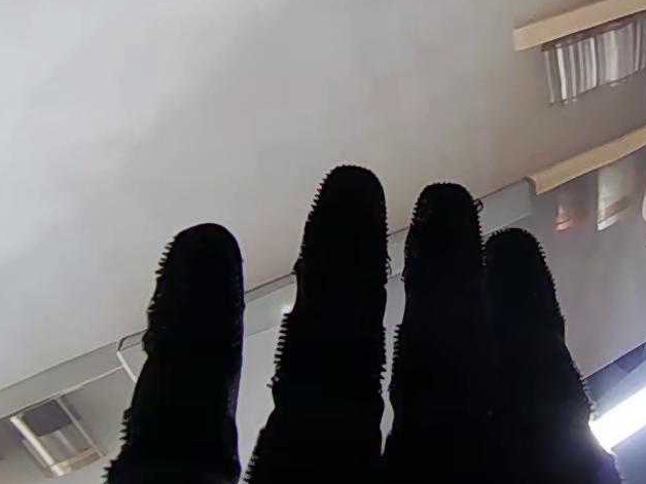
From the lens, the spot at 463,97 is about 65 cm away.
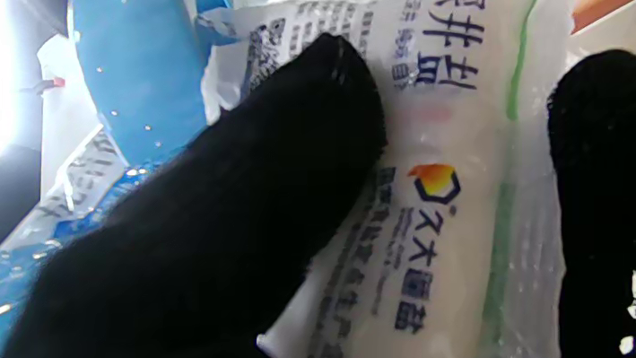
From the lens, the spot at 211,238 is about 7 cm away.
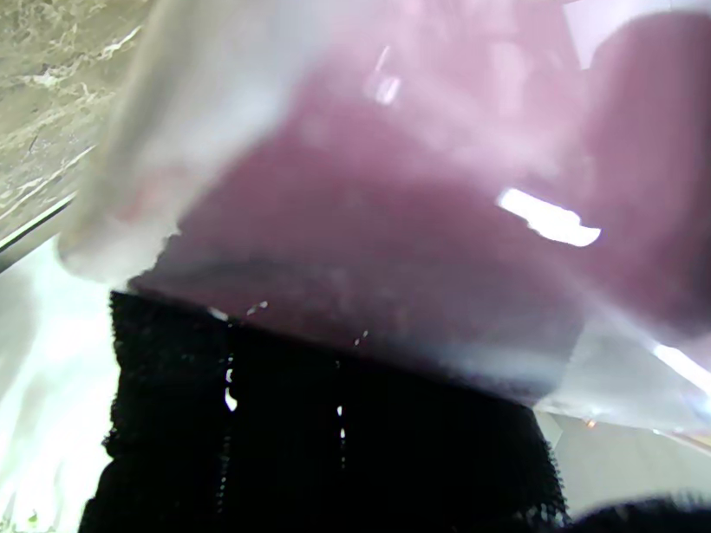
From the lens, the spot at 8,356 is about 50 cm away.
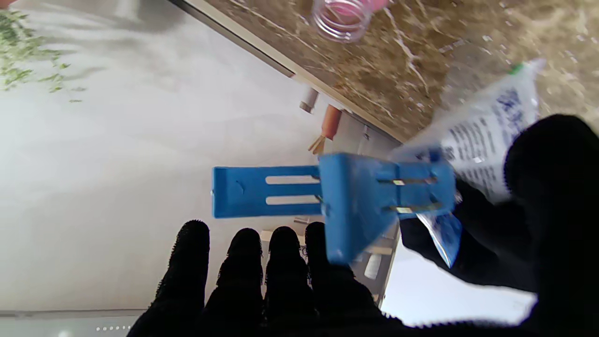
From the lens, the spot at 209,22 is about 56 cm away.
